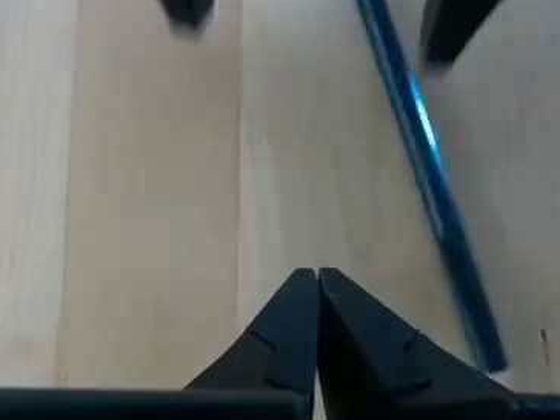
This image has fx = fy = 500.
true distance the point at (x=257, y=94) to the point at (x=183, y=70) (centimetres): 2.2
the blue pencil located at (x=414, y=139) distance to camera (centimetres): 13.0
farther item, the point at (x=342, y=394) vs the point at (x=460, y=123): point at (x=460, y=123)
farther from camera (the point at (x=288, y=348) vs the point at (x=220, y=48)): point at (x=220, y=48)
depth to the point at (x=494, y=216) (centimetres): 12.7
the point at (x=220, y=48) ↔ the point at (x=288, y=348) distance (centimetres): 9.7
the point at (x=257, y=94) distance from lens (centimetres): 13.6
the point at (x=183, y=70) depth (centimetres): 13.9
